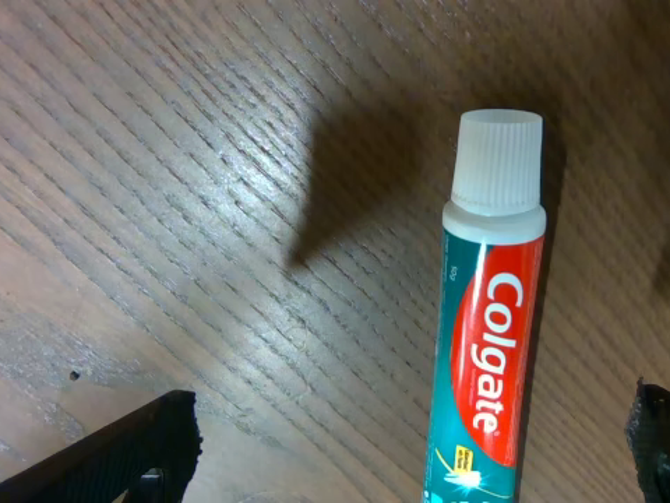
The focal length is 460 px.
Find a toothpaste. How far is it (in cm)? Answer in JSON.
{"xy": [494, 215], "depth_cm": 9.1}
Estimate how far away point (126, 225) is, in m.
0.116
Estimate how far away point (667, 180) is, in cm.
10.3
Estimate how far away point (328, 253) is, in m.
0.116
